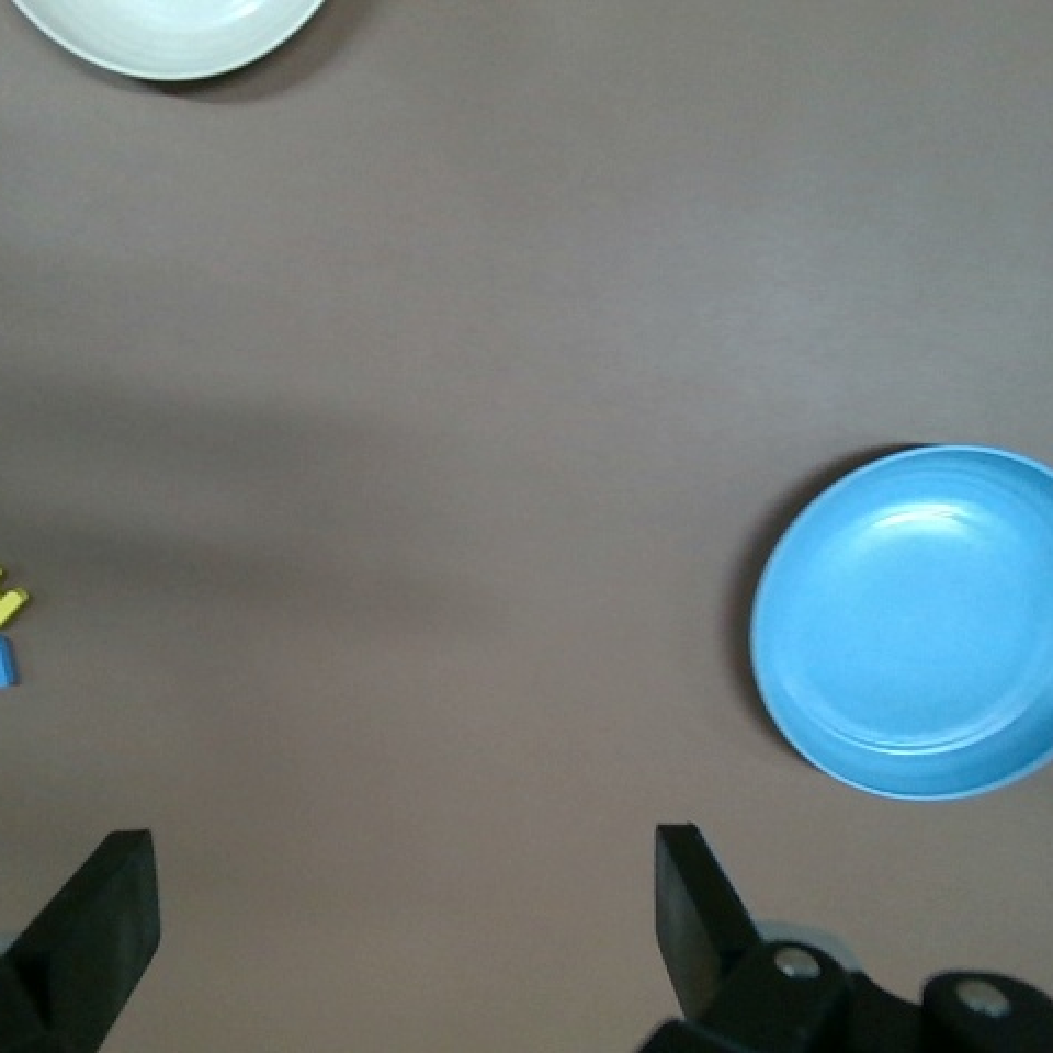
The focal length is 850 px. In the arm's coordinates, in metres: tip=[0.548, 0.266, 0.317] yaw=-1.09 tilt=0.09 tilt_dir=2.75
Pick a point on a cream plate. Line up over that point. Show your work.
Cream plate: at (139, 38)
Where the gripper would land: (477, 537)
Offset right in the picture ≈ -0.168 m
Offset up in the picture ≈ 0.261 m
Picture right, in the arm's axes = (cos(yaw), sin(yaw)) = (cos(-1.09), sin(-1.09)) = (0.462, -0.887)
Picture up, in the arm's axes = (-sin(yaw), cos(yaw)) = (0.887, 0.462)
Move = offset right · picture right + offset up · picture up = -0.168 · (0.462, -0.887) + 0.261 · (0.887, 0.462) = (0.154, 0.270) m
Target = tip + move = (0.548, 0.266) + (0.154, 0.270) = (0.702, 0.536) m
Length of the move = √(0.154² + 0.270²) = 0.311 m
Lined up to begin with (within 0.02 m)? 0.311 ≥ 0.02, so no
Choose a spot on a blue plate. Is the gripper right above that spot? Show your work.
Blue plate: at (944, 615)
Where the gripper would land: (477, 537)
Offset right in the picture ≈ 0.259 m
Offset up in the picture ≈ -0.044 m
Picture right, in the arm's axes = (cos(yaw), sin(yaw)) = (cos(-1.09), sin(-1.09)) = (0.462, -0.887)
Picture up, in the arm's axes = (-sin(yaw), cos(yaw)) = (0.887, 0.462)
Move = offset right · picture right + offset up · picture up = 0.259 · (0.462, -0.887) + (-0.044) · (0.887, 0.462) = (0.081, -0.250) m
Target = tip + move = (0.548, 0.266) + (0.081, -0.250) = (0.629, 0.016) m
Length of the move = √(0.081² + (-0.250)²) = 0.263 m
Lined up (within 0.02 m)? 0.263 ≥ 0.02, so no
